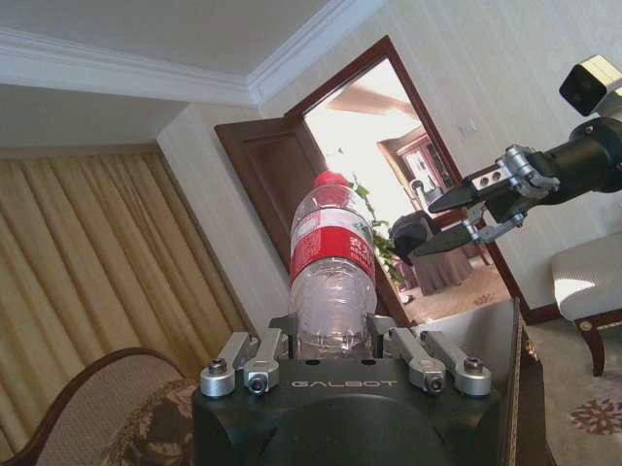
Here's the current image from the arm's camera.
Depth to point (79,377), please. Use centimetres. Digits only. 157.4
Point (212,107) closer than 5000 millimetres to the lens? yes
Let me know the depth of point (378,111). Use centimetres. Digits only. 266.7
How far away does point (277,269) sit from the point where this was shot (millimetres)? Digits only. 2385
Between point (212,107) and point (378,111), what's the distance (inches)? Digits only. 44.7
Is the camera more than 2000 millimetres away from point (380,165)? yes
